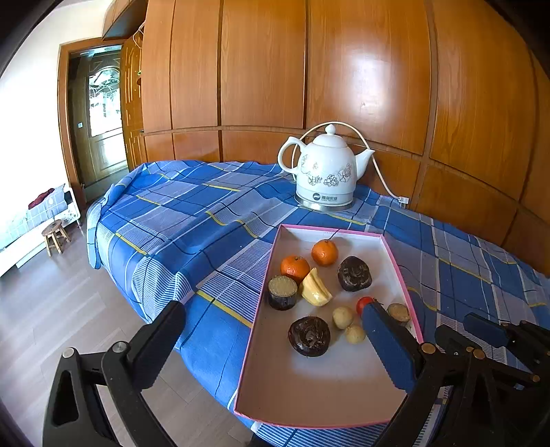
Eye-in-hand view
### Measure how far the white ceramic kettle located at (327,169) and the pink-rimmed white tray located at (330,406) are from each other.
About 42.5 centimetres.

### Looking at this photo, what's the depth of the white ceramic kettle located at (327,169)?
About 43.2 centimetres.

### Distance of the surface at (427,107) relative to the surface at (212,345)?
About 70.2 centimetres.

